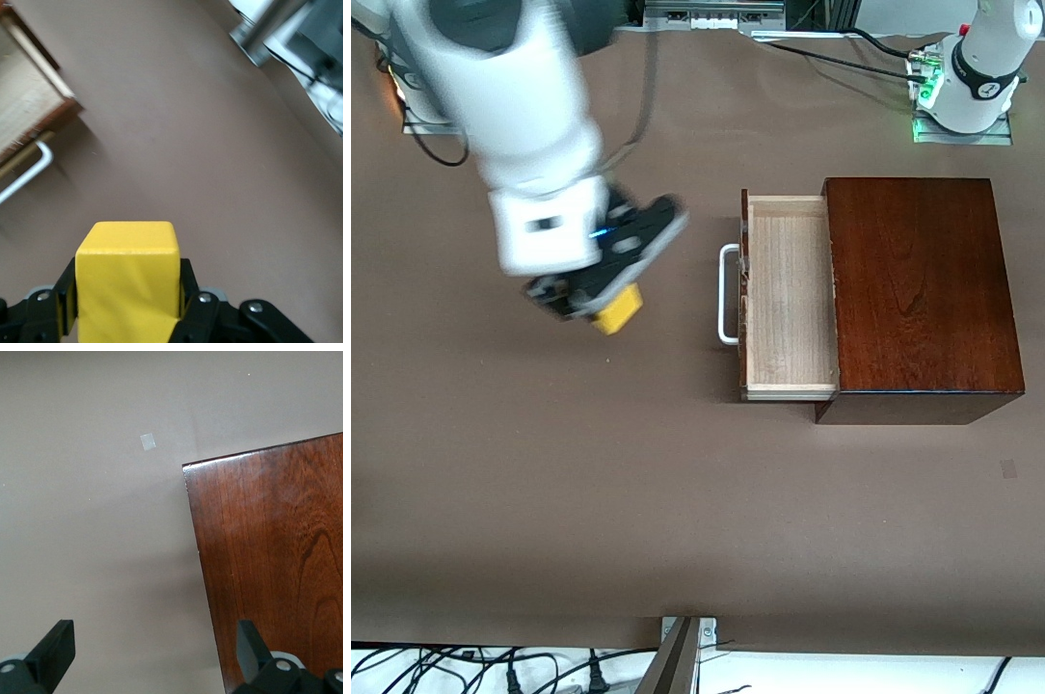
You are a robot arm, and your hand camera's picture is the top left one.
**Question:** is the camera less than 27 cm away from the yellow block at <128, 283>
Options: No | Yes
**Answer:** Yes

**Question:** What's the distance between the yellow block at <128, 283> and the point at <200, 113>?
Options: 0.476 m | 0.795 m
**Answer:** 0.476 m

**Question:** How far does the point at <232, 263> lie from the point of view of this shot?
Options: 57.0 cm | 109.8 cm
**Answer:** 57.0 cm

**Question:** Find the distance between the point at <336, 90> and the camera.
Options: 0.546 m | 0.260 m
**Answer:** 0.546 m

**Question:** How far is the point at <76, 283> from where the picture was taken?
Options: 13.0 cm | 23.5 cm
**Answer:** 13.0 cm

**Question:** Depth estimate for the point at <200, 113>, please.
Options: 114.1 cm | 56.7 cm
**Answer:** 56.7 cm

